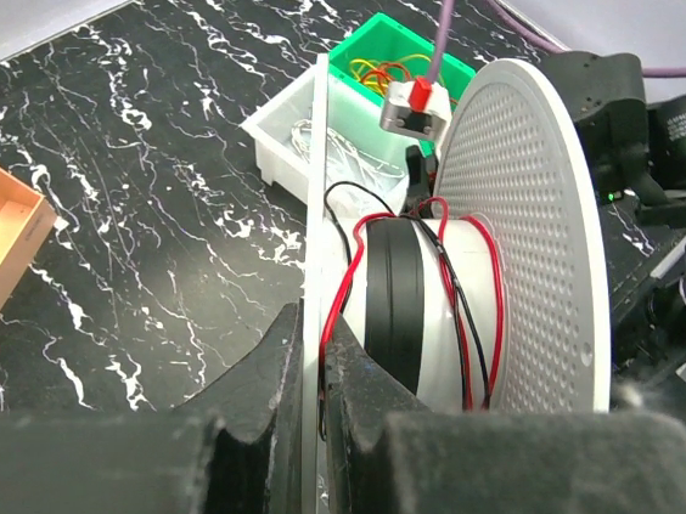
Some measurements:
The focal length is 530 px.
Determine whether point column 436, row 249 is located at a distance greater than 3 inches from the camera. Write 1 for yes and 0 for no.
1

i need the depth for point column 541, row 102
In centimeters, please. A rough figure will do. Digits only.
15

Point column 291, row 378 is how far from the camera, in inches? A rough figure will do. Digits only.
4

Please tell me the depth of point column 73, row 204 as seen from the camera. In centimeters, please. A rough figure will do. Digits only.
57

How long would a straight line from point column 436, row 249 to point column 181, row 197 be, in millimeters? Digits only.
467

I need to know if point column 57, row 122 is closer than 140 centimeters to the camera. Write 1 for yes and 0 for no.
1

